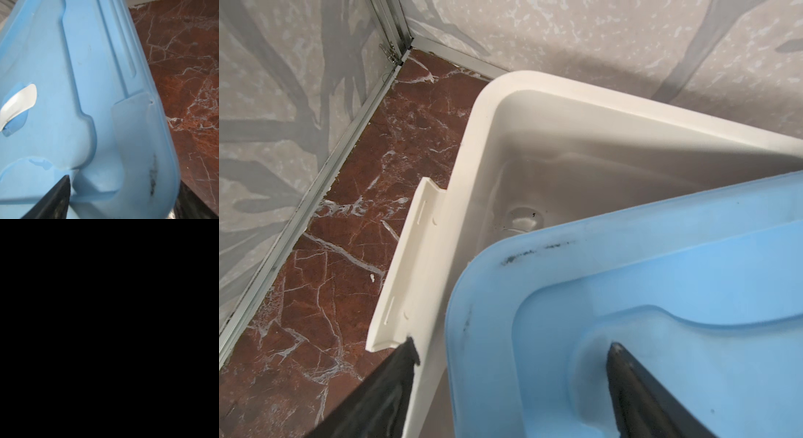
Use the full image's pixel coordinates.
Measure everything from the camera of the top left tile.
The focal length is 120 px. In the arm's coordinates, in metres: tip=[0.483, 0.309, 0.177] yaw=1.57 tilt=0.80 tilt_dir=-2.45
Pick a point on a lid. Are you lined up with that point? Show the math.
Lid: at (71, 75)
Going straight down, the gripper lands at: (117, 180)
Offset right in the picture ≈ -0.043 m
Offset up in the picture ≈ 0.083 m
Picture right, in the arm's axes = (cos(yaw), sin(yaw)) = (cos(1.57), sin(1.57)) = (0.001, 1.000)
Picture up, in the arm's axes = (-sin(yaw), cos(yaw)) = (-1.000, 0.001)
Move = offset right * picture right + offset up * picture up = -0.043 * (0.001, 1.000) + 0.083 * (-1.000, 0.001) = (-0.083, -0.043) m
Goal = tip + move = (0.483, 0.309) + (-0.083, -0.043) = (0.400, 0.266) m
Distance to move = sqrt((-0.083)^2 + (-0.043)^2) = 0.093 m
Lined up (within 0.02 m)? 0.093 >= 0.02, so no
